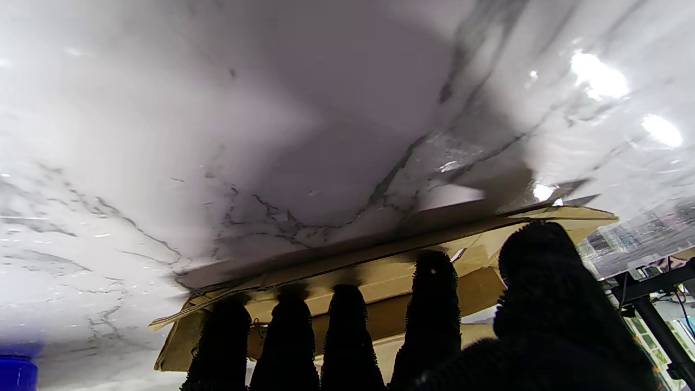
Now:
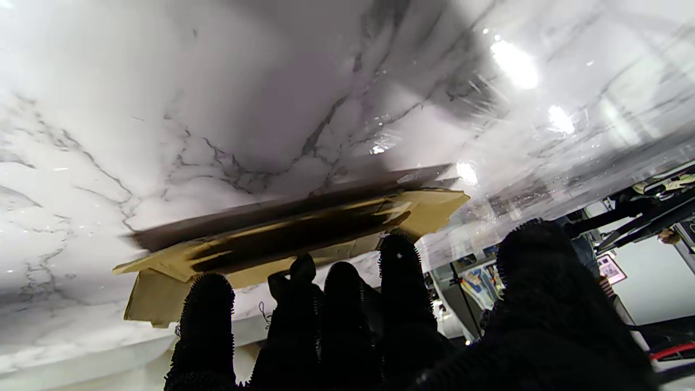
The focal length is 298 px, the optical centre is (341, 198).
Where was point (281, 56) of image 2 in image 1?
[345, 92]
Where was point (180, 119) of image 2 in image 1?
[224, 177]
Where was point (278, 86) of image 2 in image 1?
[340, 129]
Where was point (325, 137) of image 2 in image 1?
[398, 183]
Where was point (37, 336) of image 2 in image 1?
[110, 373]
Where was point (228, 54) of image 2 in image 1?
[276, 95]
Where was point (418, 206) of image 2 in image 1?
hidden
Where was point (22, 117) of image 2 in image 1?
[51, 187]
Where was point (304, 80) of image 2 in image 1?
[374, 119]
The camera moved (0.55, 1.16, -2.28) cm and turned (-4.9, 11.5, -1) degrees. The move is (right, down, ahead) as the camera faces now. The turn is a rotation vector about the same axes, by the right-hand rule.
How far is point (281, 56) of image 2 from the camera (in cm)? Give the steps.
Match in image 1: (345, 92)
Lens distortion: small
Without the rotation = (345, 92) rotated by (4.9, -11.5, 1) degrees = (286, 60)
Disparity in x = 286 - 281 = 5 px, too small to triangulate
Depth by eye ≈ 7.9 cm
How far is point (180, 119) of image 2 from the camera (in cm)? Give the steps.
Match in image 1: (224, 177)
Lens distortion: small
Without the rotation = (224, 177) rotated by (4.9, -11.5, 1) degrees = (147, 144)
Disparity in x = 147 - 180 = -33 px
Pixels from centre = 147 - 341 = -194 px
Depth = (focal length × move right - pixels from centre × move ahead) / disparity = (298 × 0.55 - (-194) × (-2.28)) / (-33) = (163.9 - 442.32) / (-33) = -278.42 / (-33) = 8.4 cm
